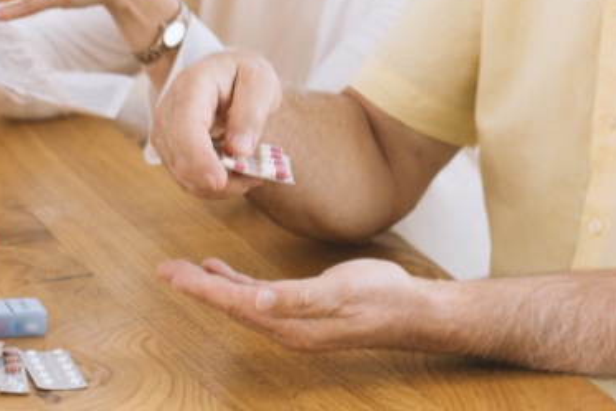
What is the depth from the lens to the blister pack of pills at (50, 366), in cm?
194.9
